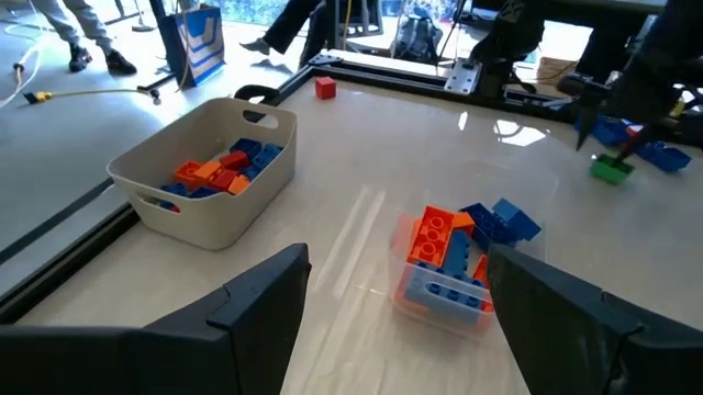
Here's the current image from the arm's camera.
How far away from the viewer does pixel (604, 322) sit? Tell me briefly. About 61mm.
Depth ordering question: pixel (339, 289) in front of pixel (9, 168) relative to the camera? yes
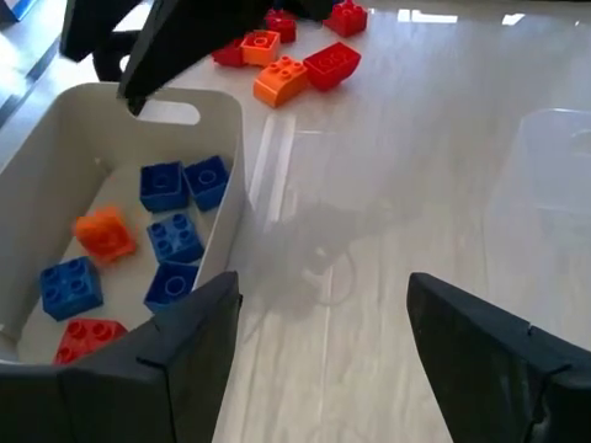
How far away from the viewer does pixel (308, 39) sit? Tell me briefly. About 444mm.
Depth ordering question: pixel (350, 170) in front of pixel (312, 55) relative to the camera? yes
